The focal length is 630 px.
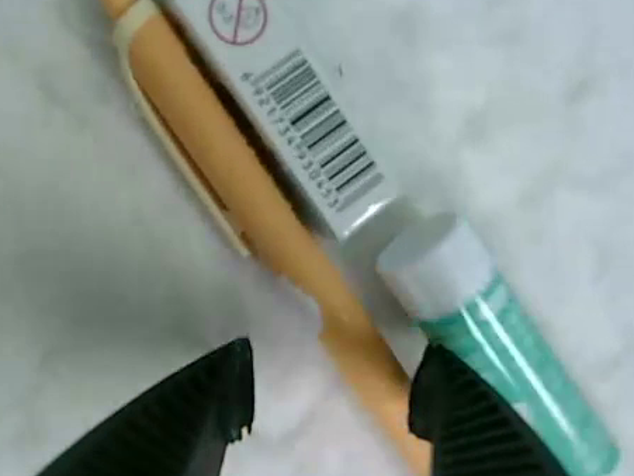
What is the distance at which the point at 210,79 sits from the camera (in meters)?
0.140

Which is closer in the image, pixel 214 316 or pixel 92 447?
pixel 92 447

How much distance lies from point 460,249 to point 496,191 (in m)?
0.029

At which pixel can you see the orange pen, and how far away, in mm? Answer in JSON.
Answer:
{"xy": [232, 180], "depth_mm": 137}

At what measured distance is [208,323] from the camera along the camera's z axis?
14.9 centimetres

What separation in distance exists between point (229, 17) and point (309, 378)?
0.086m

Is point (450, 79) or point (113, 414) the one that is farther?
point (450, 79)

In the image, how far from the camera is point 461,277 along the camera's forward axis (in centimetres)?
14.2

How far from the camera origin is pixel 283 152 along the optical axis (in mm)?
139

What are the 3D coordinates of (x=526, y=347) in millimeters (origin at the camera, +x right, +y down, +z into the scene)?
(48, 25, 149)

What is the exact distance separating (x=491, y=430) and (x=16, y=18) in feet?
0.407

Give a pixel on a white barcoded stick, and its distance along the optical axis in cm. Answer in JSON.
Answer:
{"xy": [287, 108], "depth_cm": 13.8}

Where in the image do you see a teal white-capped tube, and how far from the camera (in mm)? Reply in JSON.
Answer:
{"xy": [512, 348], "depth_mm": 147}

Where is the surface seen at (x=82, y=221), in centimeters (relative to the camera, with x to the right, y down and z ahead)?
(-5.2, -0.4, 14.0)

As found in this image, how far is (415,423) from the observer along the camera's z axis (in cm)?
13.0

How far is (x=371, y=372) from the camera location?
0.489 ft

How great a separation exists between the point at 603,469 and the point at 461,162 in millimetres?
82

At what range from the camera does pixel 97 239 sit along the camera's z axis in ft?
0.462

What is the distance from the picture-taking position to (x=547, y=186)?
0.166m
